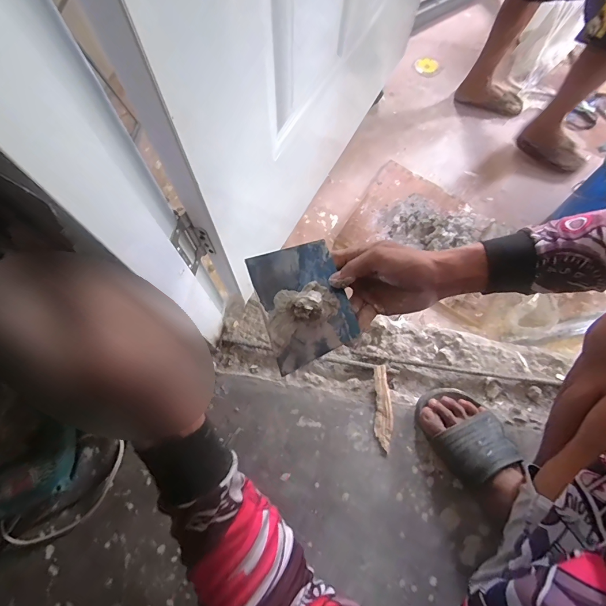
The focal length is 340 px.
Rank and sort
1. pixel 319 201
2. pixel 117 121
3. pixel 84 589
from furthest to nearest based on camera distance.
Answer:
pixel 319 201
pixel 84 589
pixel 117 121

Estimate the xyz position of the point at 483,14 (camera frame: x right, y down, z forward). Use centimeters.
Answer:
(72.4, -116.0, 137.5)

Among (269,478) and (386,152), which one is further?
(386,152)

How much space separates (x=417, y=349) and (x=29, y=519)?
0.720 metres

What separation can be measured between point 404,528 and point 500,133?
1.240 meters

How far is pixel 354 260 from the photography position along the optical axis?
366 mm

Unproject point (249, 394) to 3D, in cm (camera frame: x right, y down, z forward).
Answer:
(-9.5, 16.3, 61.2)

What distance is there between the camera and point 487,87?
1.137 meters

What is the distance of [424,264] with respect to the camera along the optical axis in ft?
1.144

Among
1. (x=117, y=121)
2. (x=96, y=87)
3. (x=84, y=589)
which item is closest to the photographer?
(x=96, y=87)

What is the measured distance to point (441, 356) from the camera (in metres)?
0.659

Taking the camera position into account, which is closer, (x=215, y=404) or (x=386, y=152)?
(x=215, y=404)

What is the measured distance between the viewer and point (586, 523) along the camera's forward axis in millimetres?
270

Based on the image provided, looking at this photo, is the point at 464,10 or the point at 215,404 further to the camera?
the point at 464,10

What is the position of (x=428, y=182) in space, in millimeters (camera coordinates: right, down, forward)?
(403, -384, 1093)

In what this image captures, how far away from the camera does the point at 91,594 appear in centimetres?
52.4

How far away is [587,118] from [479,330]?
96.0 centimetres

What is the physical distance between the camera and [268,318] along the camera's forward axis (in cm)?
39.5

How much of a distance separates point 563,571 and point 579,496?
0.251ft

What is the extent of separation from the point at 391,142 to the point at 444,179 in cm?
22.0

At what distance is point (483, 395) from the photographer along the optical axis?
642 millimetres

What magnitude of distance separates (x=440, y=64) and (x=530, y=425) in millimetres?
1300

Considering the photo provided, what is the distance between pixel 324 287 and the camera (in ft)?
1.280
